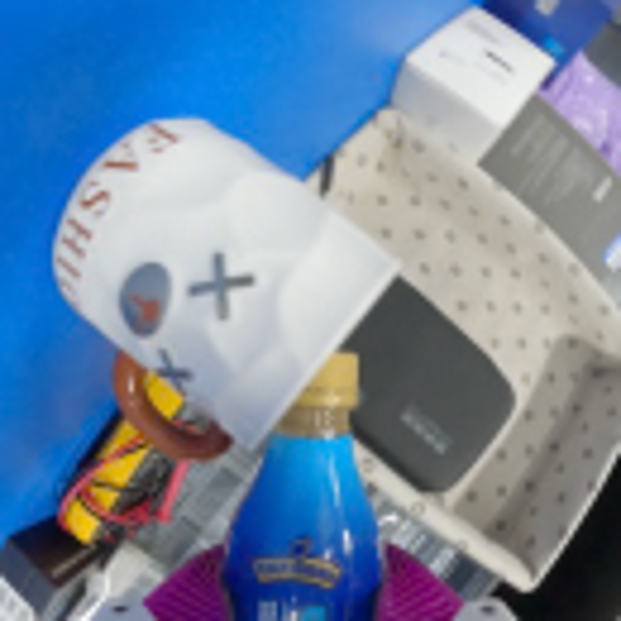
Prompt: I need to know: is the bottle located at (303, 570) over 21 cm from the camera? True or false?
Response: False.

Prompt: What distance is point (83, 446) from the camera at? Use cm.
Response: That's 24.8 cm.

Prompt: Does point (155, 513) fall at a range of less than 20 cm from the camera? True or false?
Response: False.

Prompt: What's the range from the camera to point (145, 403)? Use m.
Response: About 0.162 m from the camera.

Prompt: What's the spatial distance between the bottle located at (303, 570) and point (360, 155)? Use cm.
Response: I get 31.7 cm.

